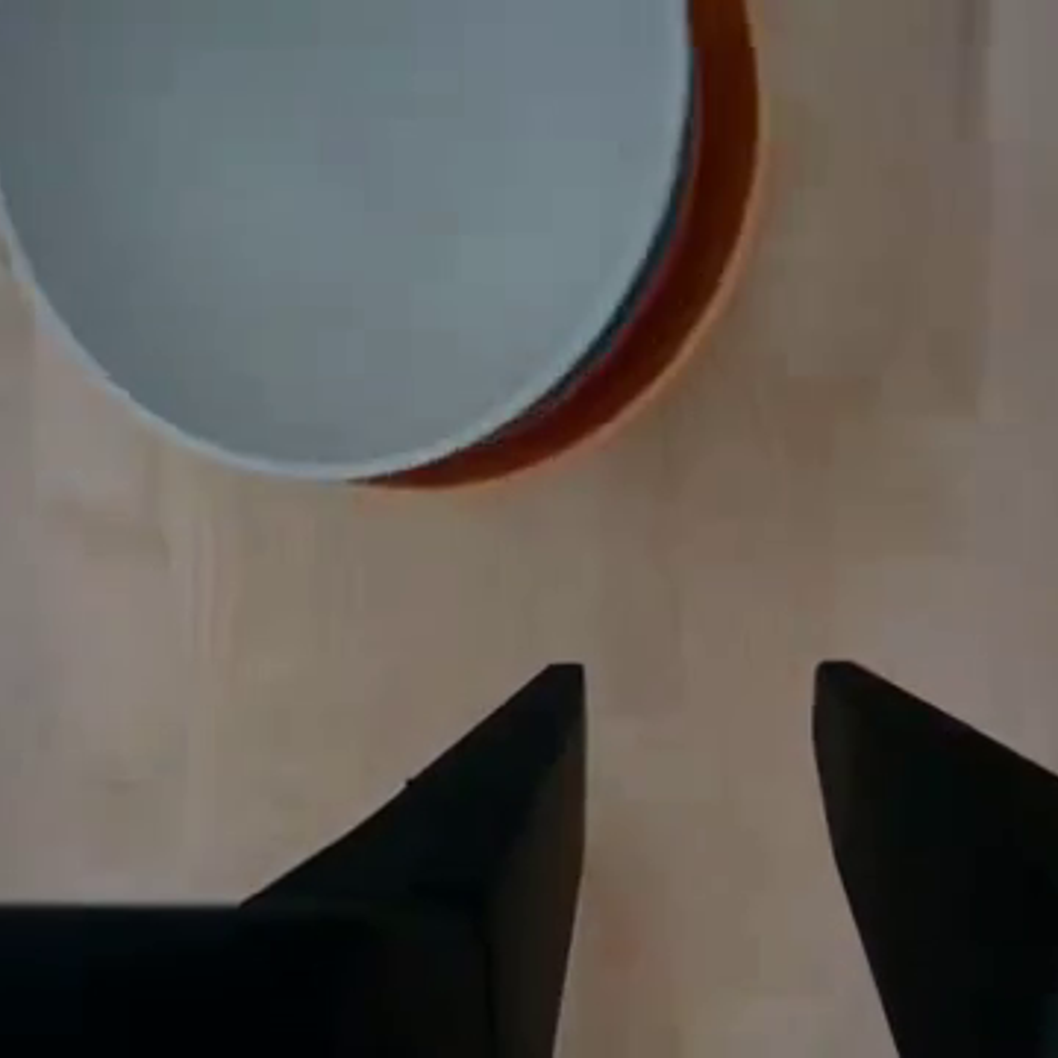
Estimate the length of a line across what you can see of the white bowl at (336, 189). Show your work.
True size ≈ 14.1 cm
Edge pixels: (7, 239), (656, 239)
Apparent size = 656 - 7 = 649 px
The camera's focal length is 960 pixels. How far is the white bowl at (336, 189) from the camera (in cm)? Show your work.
Depth = focal length × true size / apparent size = 960 × 14.1 / 649 = 20.9 cm
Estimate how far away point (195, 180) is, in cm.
21.6
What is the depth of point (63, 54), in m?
0.205
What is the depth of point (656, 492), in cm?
29.9
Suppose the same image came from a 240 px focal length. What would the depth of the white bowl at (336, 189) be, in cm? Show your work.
Depth = focal length × true size / apparent size = 240 × 14.1 / 649 = 5.2 cm
